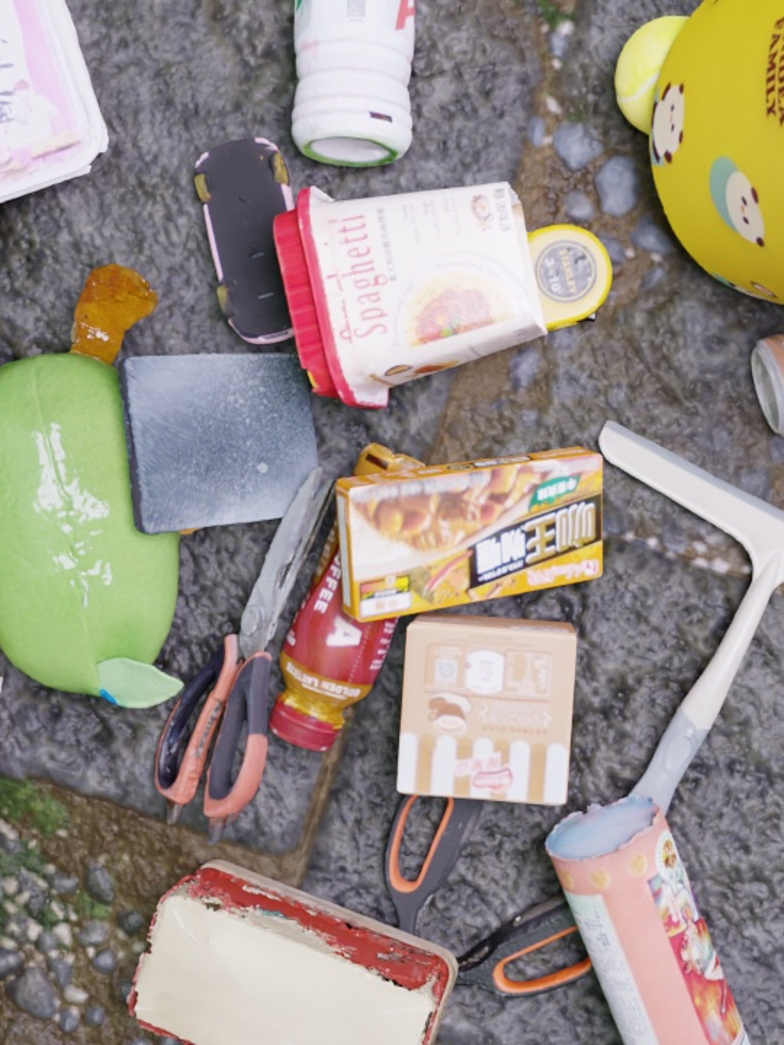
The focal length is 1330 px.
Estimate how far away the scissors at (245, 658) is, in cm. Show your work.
Edge pixels: (319, 467), (214, 839)
Physical span parallel to the image plane ~ 21.8 cm
Span in the image = sqrt((319 - 214)**2 + (839 - 467)**2) = 387 px
Distance from the camera = focal length * physical span / span in the image = 1330 * 21.8 / 387 = 74.9 cm
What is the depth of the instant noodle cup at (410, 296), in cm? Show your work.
Edge pixels: (286, 297), (540, 297)
Physical span parallel to the image plane ~ 13.8 cm
Span in the image = 540 - 286 = 254 px
Distance from the camera = focal length * physical span / span in the image = 1330 * 13.8 / 254 = 72.3 cm
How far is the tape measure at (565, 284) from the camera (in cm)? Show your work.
Edge pixels: (561, 224), (583, 321)
Physical span parallel to the image plane ~ 5.8 cm
Span in the image = sqrt((583 - 561)**2 + (321 - 224)**2) = 99 px
Distance from the camera = focal length * physical span / span in the image = 1330 * 5.8 / 99 = 77.9 cm
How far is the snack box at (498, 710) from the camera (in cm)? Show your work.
Edge pixels: (486, 616), (487, 801)
Physical span parallel to the image plane ~ 10.5 cm
Span in the image = sqrt((487 - 486)**2 + (801 - 616)**2) = 185 px
Distance from the camera = focal length * physical span / span in the image = 1330 * 10.5 / 185 = 75.5 cm
